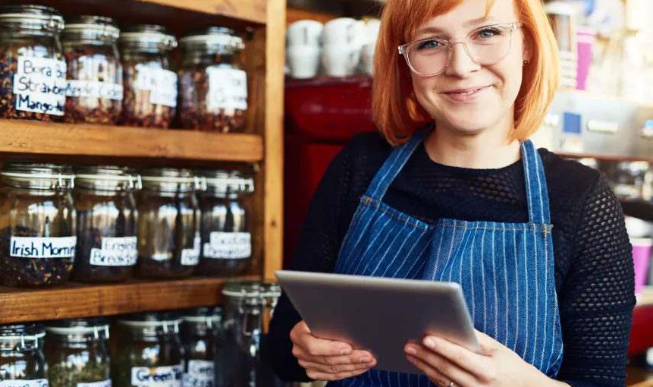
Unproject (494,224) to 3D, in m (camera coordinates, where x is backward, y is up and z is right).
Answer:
(-1.16, -0.05, 0.25)

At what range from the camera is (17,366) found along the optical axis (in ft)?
4.14

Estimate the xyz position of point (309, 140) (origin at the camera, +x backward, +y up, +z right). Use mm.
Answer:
(-1746, 119, -39)

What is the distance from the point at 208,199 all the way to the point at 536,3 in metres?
0.73

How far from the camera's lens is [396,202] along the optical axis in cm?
125

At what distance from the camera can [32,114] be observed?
1292 mm

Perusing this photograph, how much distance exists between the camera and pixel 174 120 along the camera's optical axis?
157cm

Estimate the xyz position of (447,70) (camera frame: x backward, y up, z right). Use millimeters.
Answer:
(-1115, 177, 176)

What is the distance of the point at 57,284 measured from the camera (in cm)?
133

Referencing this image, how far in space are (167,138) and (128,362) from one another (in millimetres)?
419

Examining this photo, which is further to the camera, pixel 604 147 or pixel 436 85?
pixel 604 147

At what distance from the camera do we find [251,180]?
1.57 meters

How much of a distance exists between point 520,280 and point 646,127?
104cm

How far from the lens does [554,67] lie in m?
1.23

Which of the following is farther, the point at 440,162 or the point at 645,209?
the point at 645,209

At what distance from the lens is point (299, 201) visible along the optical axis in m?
1.70

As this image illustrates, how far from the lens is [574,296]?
44.2 inches

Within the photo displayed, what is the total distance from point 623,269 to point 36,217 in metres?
0.94

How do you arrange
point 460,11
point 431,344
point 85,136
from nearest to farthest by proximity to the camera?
point 431,344 → point 460,11 → point 85,136

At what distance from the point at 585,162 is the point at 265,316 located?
4.88 feet

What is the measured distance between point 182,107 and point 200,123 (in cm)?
5

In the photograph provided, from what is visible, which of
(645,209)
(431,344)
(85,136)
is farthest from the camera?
(645,209)
